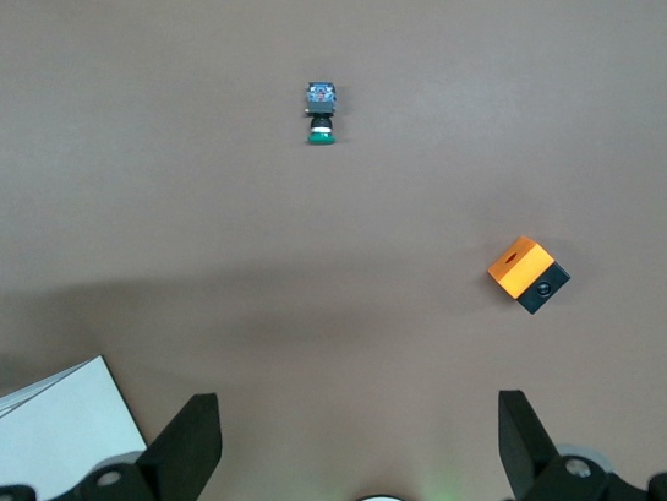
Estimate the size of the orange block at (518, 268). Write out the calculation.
Actual size ≈ 7.1 cm
Endpoints: (501, 286), (540, 247)
Size in the image = √((540 - 501)² + (286 - 247)²) = 55 px
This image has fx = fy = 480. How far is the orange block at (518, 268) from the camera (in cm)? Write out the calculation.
Depth = focal length × actual size / size in the image = 480 × 7.1 / 55 = 62.0 cm
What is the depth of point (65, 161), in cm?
67.2
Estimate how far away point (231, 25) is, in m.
0.65
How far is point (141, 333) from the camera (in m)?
0.70
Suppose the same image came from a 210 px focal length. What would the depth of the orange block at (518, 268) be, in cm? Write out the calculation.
Depth = focal length × actual size / size in the image = 210 × 7.1 / 55 = 27.1 cm
